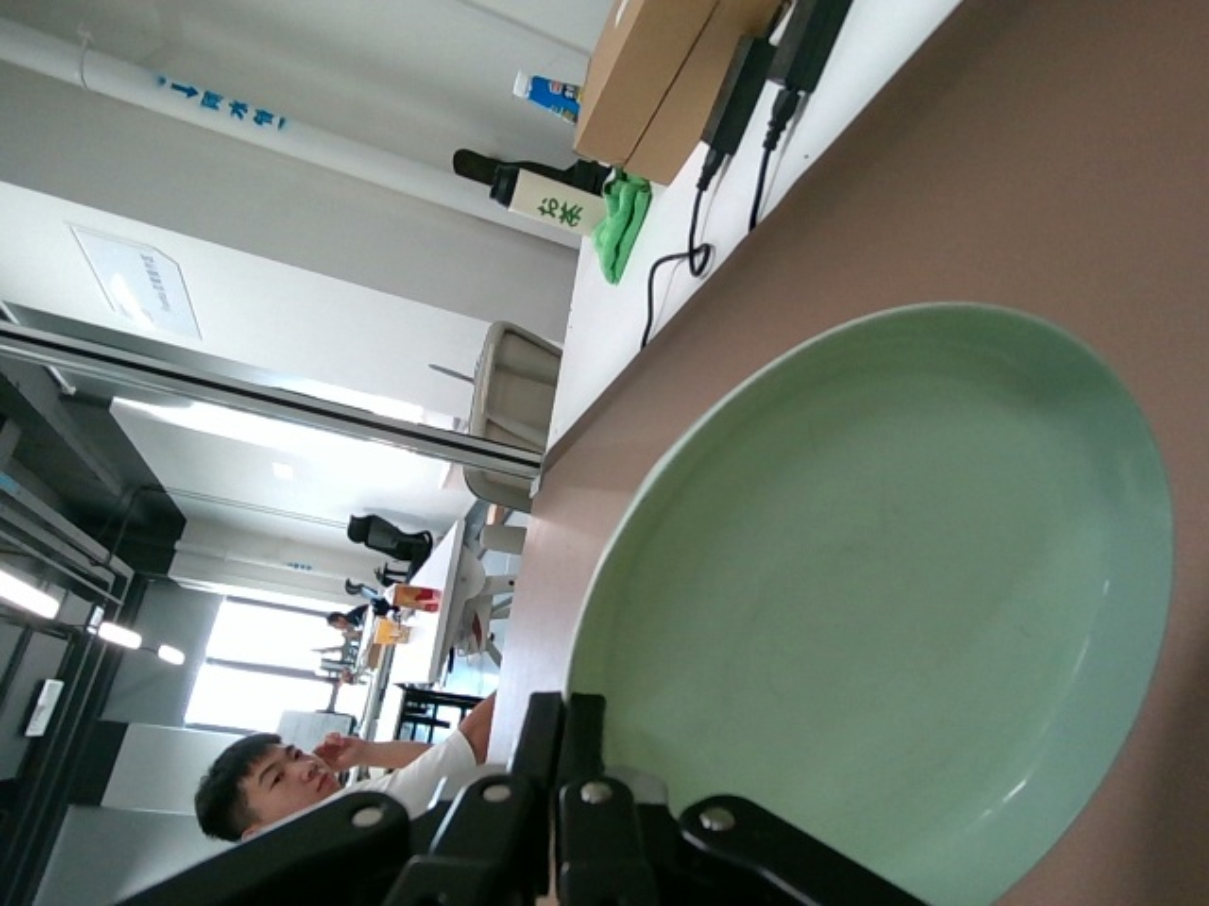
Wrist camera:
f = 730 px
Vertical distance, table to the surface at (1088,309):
0.0 cm
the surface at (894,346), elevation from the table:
14.8 cm
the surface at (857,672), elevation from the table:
11.7 cm
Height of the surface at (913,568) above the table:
11.4 cm
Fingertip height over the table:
19.0 cm
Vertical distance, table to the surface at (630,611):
18.4 cm
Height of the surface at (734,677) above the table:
15.1 cm
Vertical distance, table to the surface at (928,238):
0.0 cm
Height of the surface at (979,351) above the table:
12.8 cm
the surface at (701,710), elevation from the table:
15.8 cm
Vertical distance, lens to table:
24.1 cm
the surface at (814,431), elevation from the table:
15.5 cm
